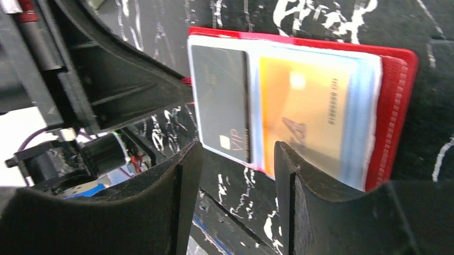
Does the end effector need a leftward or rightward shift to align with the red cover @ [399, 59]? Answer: right
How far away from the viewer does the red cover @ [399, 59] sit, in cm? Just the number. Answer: 10.8
